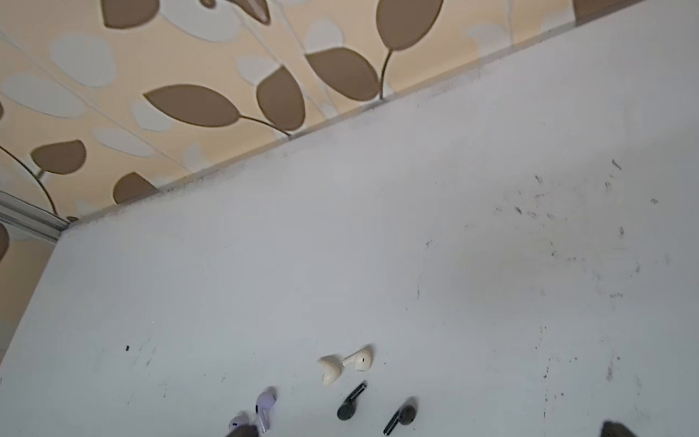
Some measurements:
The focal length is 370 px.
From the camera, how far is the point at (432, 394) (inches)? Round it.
It's roughly 12 in from the lens.
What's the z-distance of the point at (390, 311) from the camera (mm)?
Close to 356 mm.
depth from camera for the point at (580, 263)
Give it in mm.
Estimated at 280 mm.
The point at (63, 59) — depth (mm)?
551 mm.
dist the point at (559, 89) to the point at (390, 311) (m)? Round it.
Roughly 0.29 m in a straight line.
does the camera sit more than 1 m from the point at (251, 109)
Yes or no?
no
